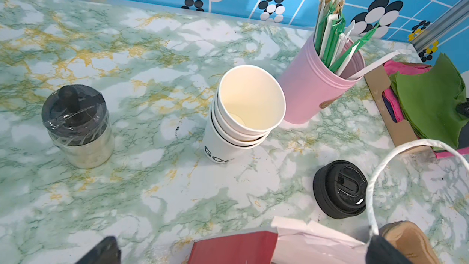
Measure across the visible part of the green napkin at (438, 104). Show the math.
Real size ≈ 14.2 cm
Edges: (407, 119), (465, 93)
Apparent size = sqrt((465 - 407)^2 + (119 - 93)^2) = 64 px
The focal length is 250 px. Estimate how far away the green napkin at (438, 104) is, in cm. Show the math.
Distance = focal length * real size / apparent size = 250 * 14.2 / 64 = 55.5 cm
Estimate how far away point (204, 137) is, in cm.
39.2
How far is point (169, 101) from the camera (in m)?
0.445
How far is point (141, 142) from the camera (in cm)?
39.7
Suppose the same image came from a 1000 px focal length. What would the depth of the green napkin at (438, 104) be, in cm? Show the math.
Distance = focal length * real size / apparent size = 1000 * 14.2 / 64 = 221.9 cm
